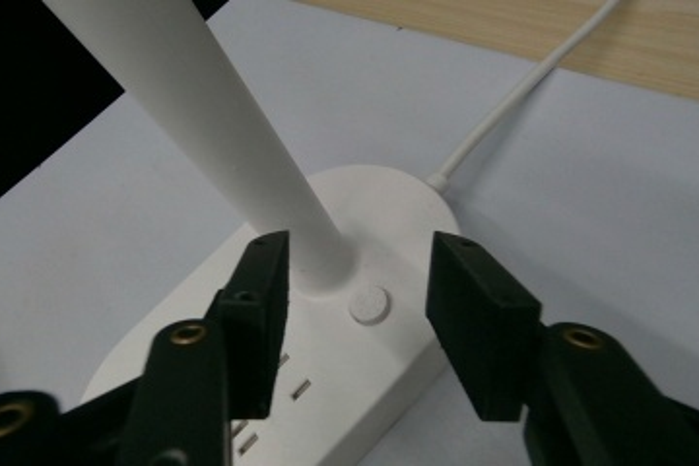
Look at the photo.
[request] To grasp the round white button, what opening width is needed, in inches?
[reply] 0.5 inches
